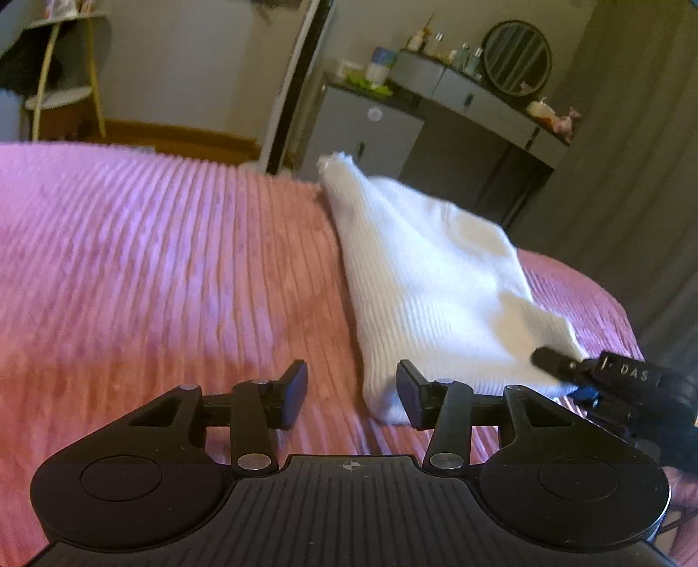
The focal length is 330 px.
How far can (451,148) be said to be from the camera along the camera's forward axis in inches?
62.42

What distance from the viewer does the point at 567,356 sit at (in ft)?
0.675

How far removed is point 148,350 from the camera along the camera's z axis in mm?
162

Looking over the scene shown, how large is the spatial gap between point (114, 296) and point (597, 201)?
1527 mm

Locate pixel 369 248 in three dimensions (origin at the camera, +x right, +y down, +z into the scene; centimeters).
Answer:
(1.4, -3.1, 25.2)

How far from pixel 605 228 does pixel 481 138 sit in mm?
852

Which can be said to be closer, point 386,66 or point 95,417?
point 95,417

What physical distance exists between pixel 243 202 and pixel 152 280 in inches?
5.45

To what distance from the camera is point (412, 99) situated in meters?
1.138

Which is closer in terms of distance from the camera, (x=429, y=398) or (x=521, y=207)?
(x=429, y=398)

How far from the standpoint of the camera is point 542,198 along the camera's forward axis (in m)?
1.353

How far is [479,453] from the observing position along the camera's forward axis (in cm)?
18.4

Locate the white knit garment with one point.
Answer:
(430,288)

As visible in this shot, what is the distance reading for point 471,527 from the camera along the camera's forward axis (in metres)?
0.042

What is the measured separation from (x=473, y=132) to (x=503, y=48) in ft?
1.703

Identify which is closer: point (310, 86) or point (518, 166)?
point (310, 86)

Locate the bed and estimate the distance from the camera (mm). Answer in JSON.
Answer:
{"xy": [153, 270], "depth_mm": 198}

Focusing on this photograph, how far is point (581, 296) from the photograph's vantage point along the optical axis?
44.8 centimetres

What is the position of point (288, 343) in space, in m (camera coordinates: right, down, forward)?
(-0.041, 0.036, 0.208)
